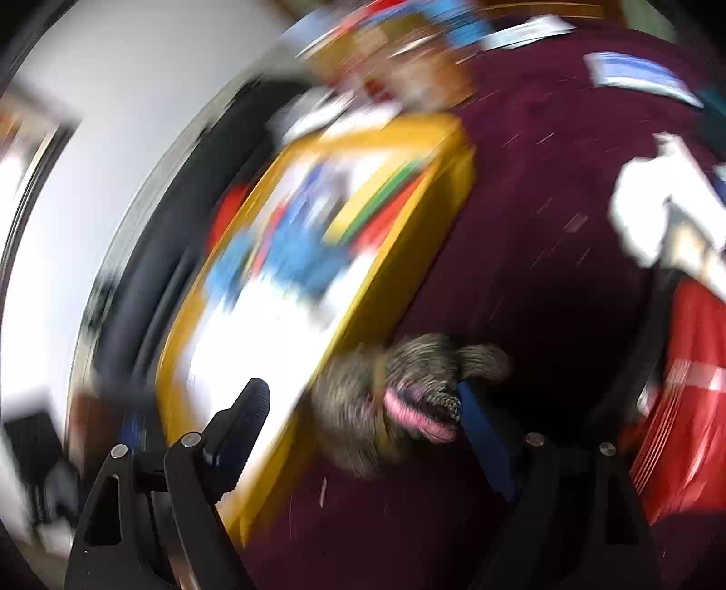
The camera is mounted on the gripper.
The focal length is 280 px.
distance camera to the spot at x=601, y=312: 9.4 cm
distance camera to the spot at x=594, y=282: 10.0 cm
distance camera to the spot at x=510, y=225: 13.8 cm
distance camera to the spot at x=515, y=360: 11.3 cm
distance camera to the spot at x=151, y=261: 89.7 cm
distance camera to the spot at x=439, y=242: 15.7 cm
